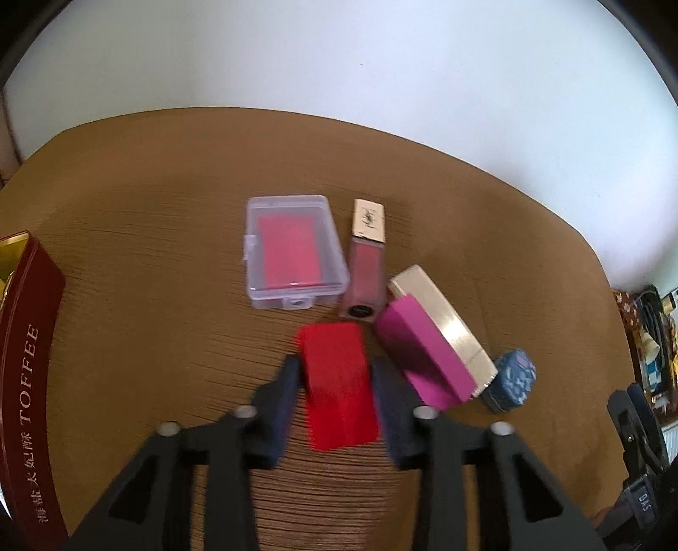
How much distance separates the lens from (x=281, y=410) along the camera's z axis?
0.080m

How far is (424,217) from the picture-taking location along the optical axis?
0.238 meters

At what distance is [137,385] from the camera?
115mm

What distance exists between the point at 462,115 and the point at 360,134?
0.478ft

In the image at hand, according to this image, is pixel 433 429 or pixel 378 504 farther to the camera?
pixel 378 504

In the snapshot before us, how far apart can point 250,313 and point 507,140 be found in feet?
1.309

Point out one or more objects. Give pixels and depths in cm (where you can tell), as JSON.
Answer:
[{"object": "lidded case", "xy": [293, 250]}, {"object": "table", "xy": [148, 237], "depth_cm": 16.4}, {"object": "red block", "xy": [339, 385], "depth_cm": 11.0}, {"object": "small tin", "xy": [511, 379], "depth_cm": 14.2}, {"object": "lip gloss tube", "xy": [367, 258], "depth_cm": 17.4}, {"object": "toffee box", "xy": [30, 352]}]

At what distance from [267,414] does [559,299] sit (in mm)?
345

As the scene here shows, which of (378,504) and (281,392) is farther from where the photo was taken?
(378,504)

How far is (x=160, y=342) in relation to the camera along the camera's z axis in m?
0.132

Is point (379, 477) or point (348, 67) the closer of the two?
point (379, 477)

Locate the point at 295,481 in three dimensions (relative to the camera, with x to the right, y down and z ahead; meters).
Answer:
(-0.022, 0.104, 0.112)

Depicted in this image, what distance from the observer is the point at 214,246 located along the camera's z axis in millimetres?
172

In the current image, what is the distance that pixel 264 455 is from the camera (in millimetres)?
63

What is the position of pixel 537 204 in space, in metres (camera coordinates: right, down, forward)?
(0.367, -0.155, 0.352)

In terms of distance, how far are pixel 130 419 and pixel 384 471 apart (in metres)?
0.154

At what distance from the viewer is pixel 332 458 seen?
123 mm

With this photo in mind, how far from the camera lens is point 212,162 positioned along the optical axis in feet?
0.715
